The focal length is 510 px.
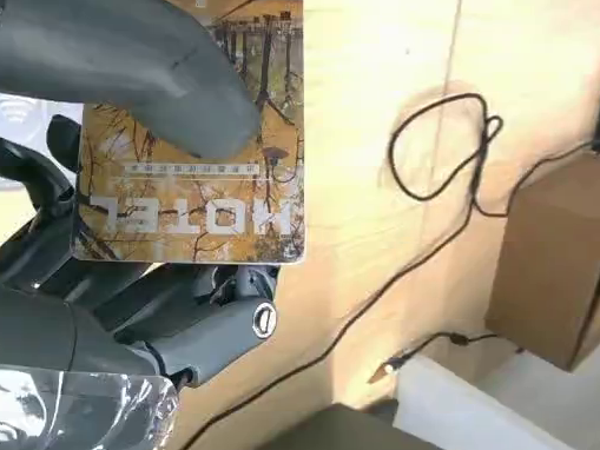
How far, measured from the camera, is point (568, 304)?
0.69 m

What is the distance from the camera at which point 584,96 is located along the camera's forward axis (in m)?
0.73

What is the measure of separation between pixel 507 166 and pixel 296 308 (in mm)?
347

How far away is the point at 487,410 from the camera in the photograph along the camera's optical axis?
58.3cm

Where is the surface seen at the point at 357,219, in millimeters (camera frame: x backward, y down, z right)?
(-479, -5, 51)

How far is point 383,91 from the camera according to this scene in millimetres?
429

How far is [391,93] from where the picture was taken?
1.436ft

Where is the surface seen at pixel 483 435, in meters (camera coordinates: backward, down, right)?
(-0.590, 0.230, 0.199)

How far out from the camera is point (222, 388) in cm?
43.7

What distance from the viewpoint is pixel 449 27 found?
454 mm

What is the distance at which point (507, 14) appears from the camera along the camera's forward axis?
0.51 m

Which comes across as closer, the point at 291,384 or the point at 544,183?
the point at 291,384

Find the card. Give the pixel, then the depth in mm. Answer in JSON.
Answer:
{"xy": [210, 210], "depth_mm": 120}

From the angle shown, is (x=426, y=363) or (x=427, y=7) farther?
(x=426, y=363)

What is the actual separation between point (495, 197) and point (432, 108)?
8.92 inches

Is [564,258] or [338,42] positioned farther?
[564,258]

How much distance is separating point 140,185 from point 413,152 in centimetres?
40.8

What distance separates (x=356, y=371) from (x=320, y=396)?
0.06 meters
